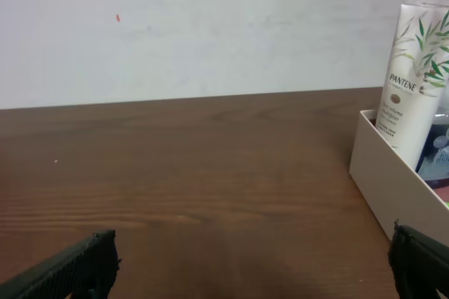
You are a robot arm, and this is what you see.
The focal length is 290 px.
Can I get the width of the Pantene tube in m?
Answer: 0.053 m
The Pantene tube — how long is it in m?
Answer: 0.130 m
